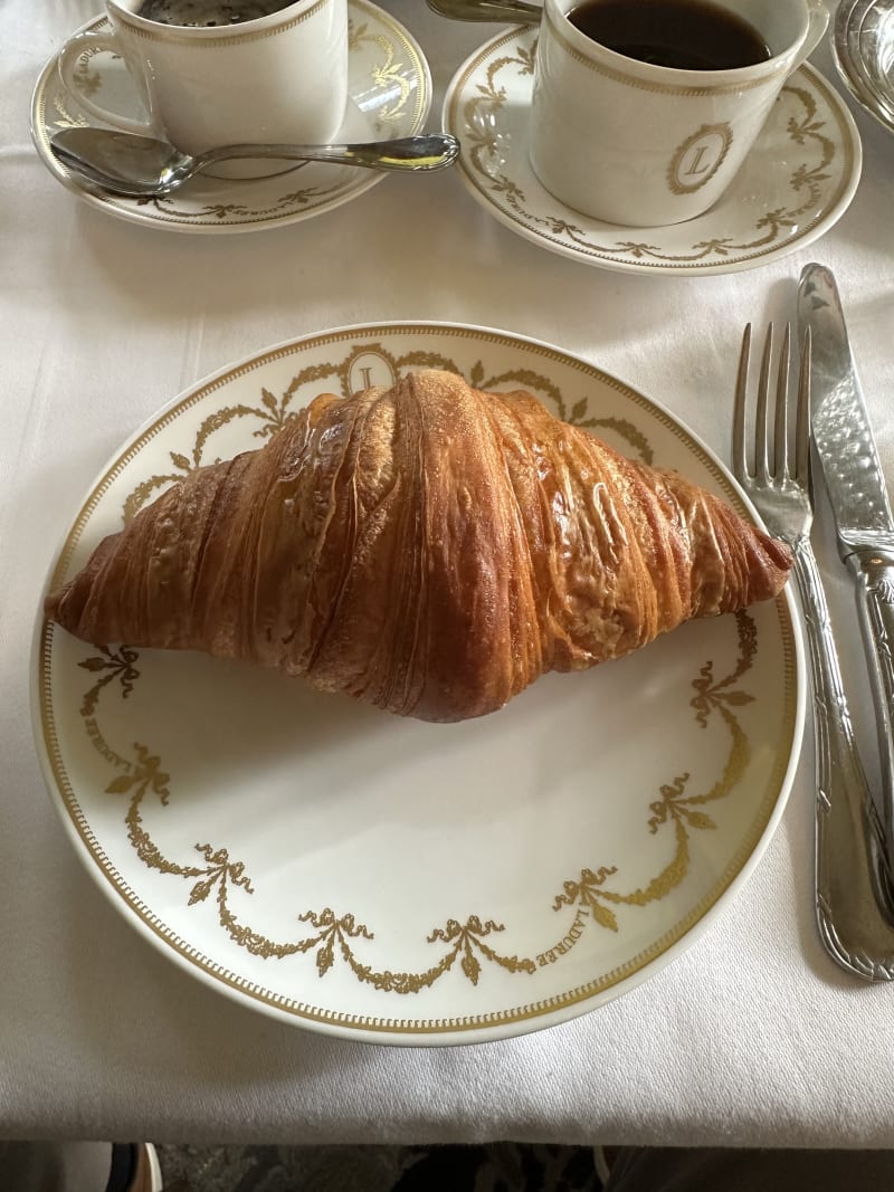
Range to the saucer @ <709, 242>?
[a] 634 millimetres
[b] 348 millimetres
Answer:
b
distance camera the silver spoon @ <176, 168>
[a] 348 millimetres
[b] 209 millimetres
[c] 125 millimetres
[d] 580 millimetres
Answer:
a
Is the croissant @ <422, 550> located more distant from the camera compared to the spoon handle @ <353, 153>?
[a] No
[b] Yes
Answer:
a
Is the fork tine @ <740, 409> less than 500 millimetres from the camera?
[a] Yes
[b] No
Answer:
a
